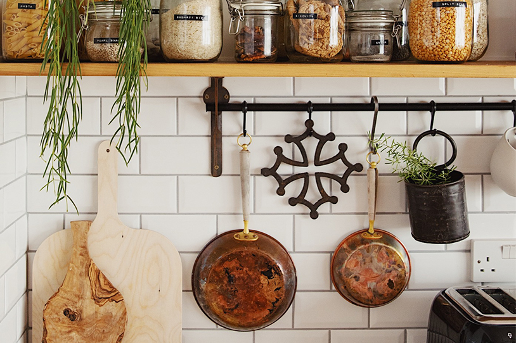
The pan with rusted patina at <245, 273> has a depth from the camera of 169 cm.
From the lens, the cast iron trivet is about 171 cm away.
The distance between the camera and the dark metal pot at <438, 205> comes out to 163 cm.
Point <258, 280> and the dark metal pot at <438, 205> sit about 37 cm from each other.
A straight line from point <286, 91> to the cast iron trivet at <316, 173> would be 17 cm long.
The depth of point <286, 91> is 172 cm.
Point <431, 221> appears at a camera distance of 163 cm.
